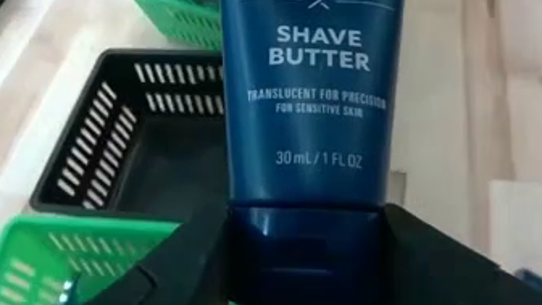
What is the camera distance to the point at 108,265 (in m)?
0.275

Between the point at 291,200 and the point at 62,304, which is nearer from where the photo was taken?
the point at 291,200

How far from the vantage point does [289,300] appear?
0.304ft

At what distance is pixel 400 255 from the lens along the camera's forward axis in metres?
0.087

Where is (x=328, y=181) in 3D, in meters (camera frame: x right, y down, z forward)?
(0.010, 0.005, 0.094)

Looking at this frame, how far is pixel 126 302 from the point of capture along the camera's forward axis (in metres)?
0.065

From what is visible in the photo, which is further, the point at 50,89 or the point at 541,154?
the point at 50,89

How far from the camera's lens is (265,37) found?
3.89 inches

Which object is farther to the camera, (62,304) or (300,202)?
(62,304)

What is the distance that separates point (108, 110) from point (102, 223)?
0.316ft

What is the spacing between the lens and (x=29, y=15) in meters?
0.442

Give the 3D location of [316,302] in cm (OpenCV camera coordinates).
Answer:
(0.8, 2.6, 9.2)

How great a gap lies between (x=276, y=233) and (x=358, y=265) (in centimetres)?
1.6

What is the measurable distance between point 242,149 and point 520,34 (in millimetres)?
309

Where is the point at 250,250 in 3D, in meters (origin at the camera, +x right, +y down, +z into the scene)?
(-0.004, 0.018, 0.094)

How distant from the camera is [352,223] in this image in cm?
9.4

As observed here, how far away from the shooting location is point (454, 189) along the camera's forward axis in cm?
29.2

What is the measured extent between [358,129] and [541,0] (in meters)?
0.328

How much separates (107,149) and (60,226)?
0.076m

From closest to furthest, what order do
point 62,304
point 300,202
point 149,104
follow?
1. point 300,202
2. point 62,304
3. point 149,104

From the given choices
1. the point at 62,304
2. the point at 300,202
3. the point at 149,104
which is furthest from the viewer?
the point at 149,104

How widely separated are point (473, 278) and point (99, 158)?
27.0 cm

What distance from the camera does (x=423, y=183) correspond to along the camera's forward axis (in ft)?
0.975
